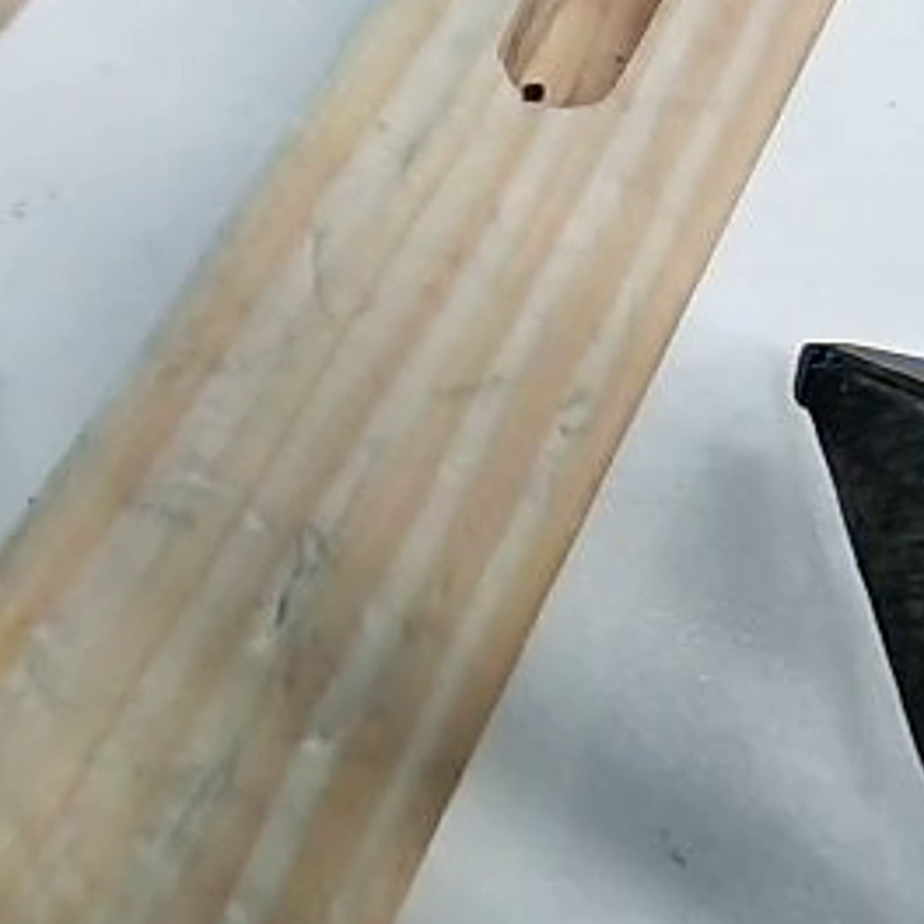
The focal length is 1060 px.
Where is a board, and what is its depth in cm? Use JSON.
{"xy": [113, 862], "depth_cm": 8.1}
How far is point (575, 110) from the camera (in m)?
0.11
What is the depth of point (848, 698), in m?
0.10
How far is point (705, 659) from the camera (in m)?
0.10
